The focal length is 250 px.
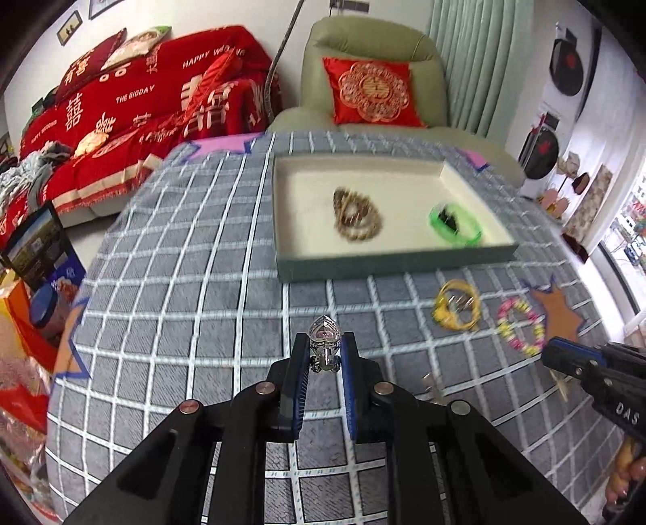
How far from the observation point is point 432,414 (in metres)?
0.063

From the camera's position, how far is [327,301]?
0.215m

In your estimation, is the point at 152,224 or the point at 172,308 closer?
the point at 172,308

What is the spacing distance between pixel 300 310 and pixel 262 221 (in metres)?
0.126

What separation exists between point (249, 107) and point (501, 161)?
3.121 feet

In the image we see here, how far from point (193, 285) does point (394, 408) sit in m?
0.214

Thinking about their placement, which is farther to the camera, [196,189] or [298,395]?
[196,189]

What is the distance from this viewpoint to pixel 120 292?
0.200 meters

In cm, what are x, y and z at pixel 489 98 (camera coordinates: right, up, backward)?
(77.6, 84.3, -75.5)

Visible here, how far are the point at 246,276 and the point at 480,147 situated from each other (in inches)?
39.73

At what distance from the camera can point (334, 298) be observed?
0.712ft

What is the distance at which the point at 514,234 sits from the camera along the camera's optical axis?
1.022 feet

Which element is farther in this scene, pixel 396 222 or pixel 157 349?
pixel 396 222

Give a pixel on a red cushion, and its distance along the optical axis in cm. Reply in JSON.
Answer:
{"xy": [374, 95], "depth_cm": 82.7}

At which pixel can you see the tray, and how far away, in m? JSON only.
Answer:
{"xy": [363, 265], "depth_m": 0.218}

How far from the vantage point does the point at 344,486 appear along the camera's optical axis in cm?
12.3

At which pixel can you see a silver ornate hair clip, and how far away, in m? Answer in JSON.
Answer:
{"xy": [325, 337], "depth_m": 0.121}

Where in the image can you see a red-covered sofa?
[141, 109]

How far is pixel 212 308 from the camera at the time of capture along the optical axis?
0.202 m

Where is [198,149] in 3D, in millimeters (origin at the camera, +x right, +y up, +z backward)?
(-265, 266, -422)

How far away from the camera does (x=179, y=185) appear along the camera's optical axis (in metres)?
0.323
